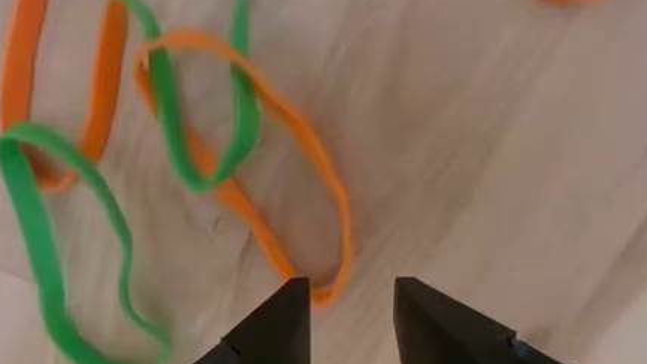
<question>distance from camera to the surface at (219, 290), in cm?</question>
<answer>Estimated at 13.0 cm.</answer>
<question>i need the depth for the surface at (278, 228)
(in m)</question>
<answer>Somewhere near 0.126 m.</answer>
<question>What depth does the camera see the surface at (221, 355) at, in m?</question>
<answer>Depth: 0.067 m.</answer>
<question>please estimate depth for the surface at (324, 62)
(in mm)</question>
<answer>The depth is 116 mm.</answer>
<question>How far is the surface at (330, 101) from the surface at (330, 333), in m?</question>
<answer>approx 0.063 m</answer>
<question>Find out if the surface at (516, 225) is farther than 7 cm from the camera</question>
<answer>Yep</answer>
